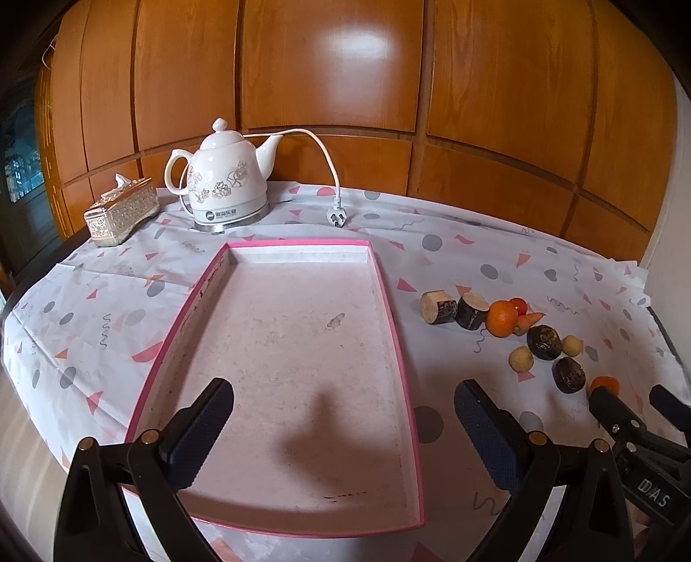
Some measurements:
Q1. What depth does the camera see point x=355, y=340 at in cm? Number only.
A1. 23.2

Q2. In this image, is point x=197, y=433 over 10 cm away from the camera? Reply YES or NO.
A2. NO

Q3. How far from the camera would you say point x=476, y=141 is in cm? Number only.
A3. 38.9

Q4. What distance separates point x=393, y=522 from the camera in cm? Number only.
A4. 11.6

